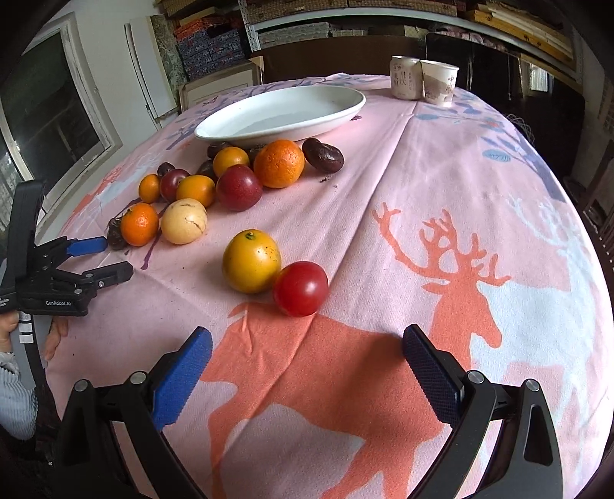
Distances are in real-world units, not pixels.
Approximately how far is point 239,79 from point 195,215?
1338mm

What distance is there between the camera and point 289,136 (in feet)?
0.744

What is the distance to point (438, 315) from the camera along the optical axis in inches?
4.44

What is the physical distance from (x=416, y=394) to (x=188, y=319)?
140mm

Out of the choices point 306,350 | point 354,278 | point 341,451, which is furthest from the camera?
point 354,278

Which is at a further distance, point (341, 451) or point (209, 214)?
point (209, 214)

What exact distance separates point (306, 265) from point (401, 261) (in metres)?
0.061

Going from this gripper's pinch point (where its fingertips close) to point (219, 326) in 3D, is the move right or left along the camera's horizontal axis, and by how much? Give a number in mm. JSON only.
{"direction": "left", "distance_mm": 55}

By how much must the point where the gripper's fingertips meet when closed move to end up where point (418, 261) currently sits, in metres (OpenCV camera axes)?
(0.067, -0.036, 0.008)

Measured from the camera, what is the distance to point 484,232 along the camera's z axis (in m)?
0.138

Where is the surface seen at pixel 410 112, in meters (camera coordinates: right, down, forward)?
(0.159, -0.234, 0.293)

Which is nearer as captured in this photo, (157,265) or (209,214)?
(157,265)

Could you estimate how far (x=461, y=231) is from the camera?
0.472ft

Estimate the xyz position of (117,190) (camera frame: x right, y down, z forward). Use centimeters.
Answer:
(-36.3, -13.5, 32.3)

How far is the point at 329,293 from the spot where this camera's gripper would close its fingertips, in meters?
0.022

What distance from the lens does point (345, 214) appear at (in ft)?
0.566

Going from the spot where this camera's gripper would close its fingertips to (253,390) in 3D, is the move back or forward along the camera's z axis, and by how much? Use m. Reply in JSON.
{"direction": "back", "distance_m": 0.024}

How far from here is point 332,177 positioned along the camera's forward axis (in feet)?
0.678

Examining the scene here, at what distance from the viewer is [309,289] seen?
0.117 metres

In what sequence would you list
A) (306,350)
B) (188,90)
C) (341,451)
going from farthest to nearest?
1. (188,90)
2. (306,350)
3. (341,451)

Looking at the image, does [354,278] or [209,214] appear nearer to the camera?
[354,278]

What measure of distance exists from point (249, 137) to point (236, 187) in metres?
0.081

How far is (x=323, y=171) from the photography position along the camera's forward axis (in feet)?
0.656

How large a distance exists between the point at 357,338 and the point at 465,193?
15.4 cm

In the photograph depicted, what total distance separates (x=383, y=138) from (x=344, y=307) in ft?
0.708

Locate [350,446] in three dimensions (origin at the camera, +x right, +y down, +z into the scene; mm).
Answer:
(18, 83, 81)

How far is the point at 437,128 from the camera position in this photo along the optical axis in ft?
0.798
